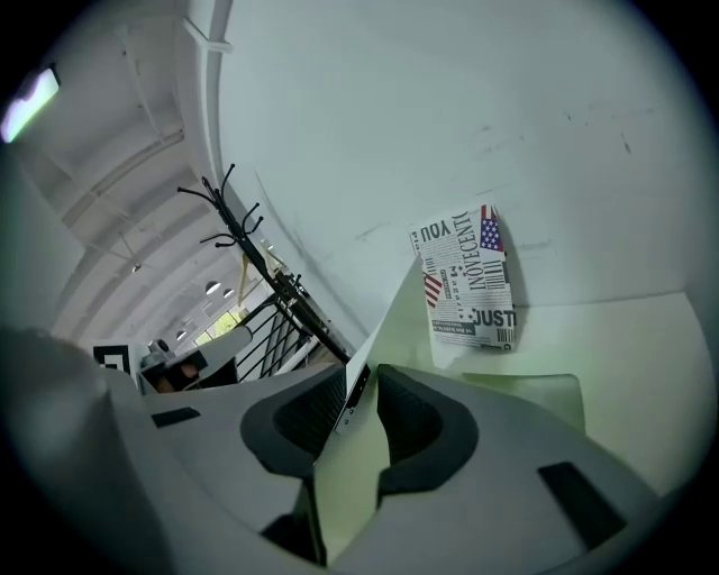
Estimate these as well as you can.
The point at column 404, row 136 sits twenty-five centimetres from the camera.
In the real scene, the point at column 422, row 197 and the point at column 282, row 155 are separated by fifty-one centimetres, point to point.
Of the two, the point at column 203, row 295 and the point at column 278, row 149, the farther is the point at column 203, row 295.
